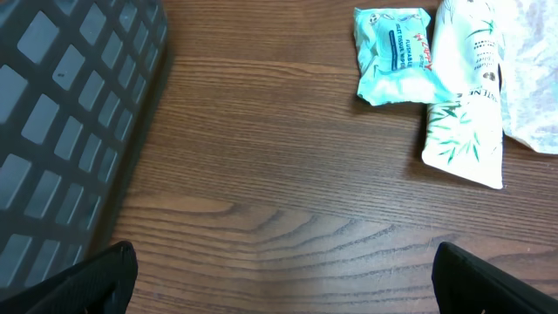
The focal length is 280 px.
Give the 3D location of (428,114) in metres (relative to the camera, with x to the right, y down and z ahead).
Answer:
(0.129, -0.037, 0.245)

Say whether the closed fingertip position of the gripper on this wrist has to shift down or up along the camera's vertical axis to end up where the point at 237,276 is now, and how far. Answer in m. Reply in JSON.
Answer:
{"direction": "down", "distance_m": 0.061}

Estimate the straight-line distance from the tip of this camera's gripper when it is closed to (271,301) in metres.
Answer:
0.143

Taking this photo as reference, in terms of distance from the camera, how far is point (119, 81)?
0.216 meters

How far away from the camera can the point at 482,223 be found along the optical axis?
22.3cm

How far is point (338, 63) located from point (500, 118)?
0.508ft

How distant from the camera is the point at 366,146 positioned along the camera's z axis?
26.0 cm

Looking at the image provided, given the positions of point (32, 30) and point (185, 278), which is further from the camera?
point (185, 278)

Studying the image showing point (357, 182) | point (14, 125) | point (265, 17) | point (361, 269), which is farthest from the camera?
point (265, 17)

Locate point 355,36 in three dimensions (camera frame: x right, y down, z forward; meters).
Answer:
(0.080, -0.131, 0.303)

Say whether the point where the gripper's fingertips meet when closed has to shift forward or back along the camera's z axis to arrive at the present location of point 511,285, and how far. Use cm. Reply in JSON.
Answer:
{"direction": "back", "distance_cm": 3.2}

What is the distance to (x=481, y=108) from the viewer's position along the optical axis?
0.741 ft

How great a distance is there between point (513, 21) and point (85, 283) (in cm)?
38.3

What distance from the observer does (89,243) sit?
0.206 meters

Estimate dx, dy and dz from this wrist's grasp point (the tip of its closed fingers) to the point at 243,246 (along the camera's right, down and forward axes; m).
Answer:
(-0.030, 0.040, 0.139)

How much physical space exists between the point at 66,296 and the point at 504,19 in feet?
1.254

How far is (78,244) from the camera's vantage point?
0.194 metres

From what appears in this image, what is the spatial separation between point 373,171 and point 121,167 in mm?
218

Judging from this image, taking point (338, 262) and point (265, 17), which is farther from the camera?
point (265, 17)

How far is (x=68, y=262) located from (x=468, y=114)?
31.3 centimetres

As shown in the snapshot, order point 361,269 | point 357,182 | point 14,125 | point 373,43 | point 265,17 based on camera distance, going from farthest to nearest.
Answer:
point 265,17, point 373,43, point 357,182, point 361,269, point 14,125

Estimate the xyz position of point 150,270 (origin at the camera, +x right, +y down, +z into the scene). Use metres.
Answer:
(-0.108, 0.094, 0.234)

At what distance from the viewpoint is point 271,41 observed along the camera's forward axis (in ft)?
1.061

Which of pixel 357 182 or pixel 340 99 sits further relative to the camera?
pixel 340 99

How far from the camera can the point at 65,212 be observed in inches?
7.01

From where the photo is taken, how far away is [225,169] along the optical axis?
264 mm

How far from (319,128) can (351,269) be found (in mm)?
127
